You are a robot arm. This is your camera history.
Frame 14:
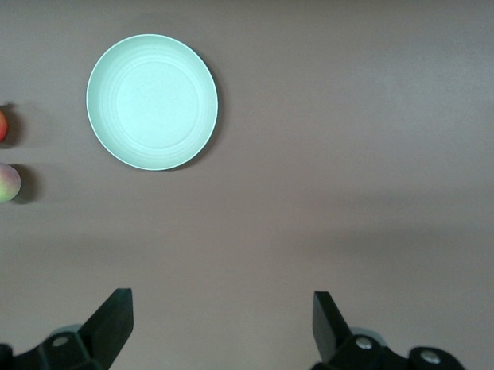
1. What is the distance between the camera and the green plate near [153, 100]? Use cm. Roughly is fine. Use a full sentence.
From the look of it, the green plate near [153, 100] is 54 cm from the camera.
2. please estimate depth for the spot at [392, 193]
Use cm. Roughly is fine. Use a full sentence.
In camera coordinates, the spot at [392, 193] has a depth of 56 cm.
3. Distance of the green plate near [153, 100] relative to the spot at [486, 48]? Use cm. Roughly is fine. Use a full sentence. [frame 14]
The estimated distance from the green plate near [153, 100] to the spot at [486, 48] is 58 cm.
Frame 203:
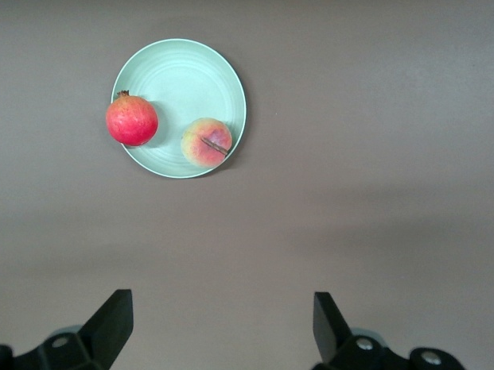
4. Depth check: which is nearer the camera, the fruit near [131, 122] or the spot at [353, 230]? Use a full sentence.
Between the fruit near [131, 122] and the spot at [353, 230], the lens is nearest to the fruit near [131, 122].
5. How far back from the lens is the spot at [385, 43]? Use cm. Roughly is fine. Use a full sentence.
Measured from the camera, the spot at [385, 43] is 50 cm away.
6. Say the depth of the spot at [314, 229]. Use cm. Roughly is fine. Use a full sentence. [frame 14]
The estimated depth of the spot at [314, 229] from the camera is 57 cm.
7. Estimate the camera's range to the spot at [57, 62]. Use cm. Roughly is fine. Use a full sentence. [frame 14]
Relative to the camera, the spot at [57, 62] sits at a depth of 54 cm.
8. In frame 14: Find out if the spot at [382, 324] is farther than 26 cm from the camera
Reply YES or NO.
YES
